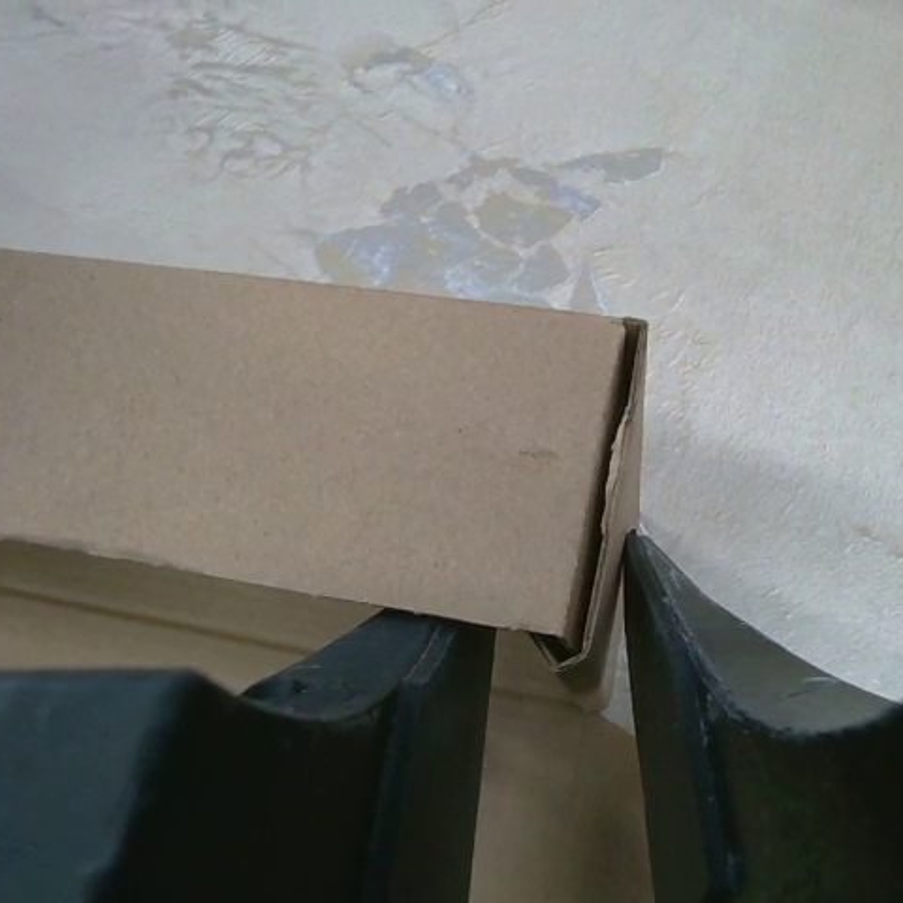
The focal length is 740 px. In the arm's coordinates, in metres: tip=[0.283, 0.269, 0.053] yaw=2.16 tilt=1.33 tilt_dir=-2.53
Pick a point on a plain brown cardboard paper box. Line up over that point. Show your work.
Plain brown cardboard paper box: pixel (316, 446)
Spot straight below the gripper: (557, 551)
Offset right in the picture ~ -0.029 m
Offset up in the picture ~ -0.001 m
Picture right, in the arm's axes = (cos(yaw), sin(yaw)) = (cos(2.16), sin(2.16)) = (-0.556, 0.831)
Picture up, in the arm's axes = (-sin(yaw), cos(yaw)) = (-0.831, -0.556)
Move = offset right * picture right + offset up * picture up = -0.029 * (-0.556, 0.831) + (-0.001) * (-0.831, -0.556) = (0.017, -0.024) m
New position = tip + move = (0.283, 0.269) + (0.017, -0.024) = (0.300, 0.245) m
Distance to move = sqrt(0.017**2 + (-0.024)**2) = 0.029 m
Lined up before the move (within 0.02 m)? 0.029 >= 0.02, so no
